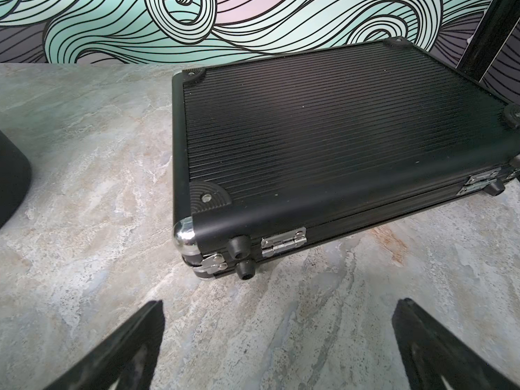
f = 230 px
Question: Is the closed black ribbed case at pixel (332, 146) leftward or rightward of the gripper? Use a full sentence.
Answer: To reach the closed black ribbed case at pixel (332, 146), the hand has to go right.

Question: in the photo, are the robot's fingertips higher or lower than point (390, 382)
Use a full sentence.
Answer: The robot's fingertips are higher in the photo.

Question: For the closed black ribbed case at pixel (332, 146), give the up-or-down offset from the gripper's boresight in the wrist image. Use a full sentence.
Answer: Measured in the wrist cam image, the closed black ribbed case at pixel (332, 146)'s vertical distance from the end effector's aim line is 1.0 inches up.

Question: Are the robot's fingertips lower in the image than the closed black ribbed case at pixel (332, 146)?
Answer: Yes.

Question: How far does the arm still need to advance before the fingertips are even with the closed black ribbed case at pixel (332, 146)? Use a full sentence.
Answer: The gripper's remaining advance to be level with the closed black ribbed case at pixel (332, 146) is 4.5 inches.

